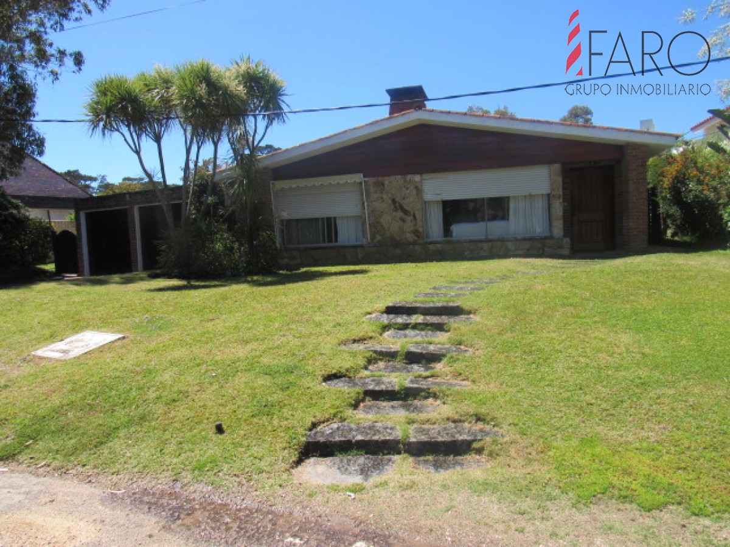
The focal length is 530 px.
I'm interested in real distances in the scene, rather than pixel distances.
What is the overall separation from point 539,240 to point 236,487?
11354 millimetres

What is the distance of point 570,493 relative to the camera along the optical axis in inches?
126

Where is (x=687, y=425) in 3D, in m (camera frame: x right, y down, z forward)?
(2.24, 1.06, 3.72)

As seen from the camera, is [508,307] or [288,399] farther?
[508,307]

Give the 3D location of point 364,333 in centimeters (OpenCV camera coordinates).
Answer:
(0, 67, 593)

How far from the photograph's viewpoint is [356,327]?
20.3 feet

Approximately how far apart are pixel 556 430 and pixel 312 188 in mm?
12059

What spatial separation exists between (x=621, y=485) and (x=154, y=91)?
11.4m

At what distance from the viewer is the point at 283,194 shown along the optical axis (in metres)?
15.3

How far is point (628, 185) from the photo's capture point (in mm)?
12742

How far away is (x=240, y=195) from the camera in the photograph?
12188 mm

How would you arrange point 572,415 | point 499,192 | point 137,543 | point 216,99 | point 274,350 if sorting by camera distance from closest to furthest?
point 137,543
point 572,415
point 274,350
point 216,99
point 499,192

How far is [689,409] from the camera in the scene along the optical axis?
12.8 feet

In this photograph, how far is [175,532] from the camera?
317 centimetres

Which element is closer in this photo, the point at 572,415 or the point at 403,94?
the point at 572,415

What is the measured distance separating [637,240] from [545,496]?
1146 centimetres

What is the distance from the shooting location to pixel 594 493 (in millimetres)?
3164

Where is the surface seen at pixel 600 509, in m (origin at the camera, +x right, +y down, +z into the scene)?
(1.35, 1.35, 3.05)

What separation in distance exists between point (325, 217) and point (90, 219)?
7.99 m

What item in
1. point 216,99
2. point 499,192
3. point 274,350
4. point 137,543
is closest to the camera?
point 137,543

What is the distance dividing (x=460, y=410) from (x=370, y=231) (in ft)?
35.0

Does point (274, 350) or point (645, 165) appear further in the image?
point (645, 165)

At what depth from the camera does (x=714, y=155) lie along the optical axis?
1448cm
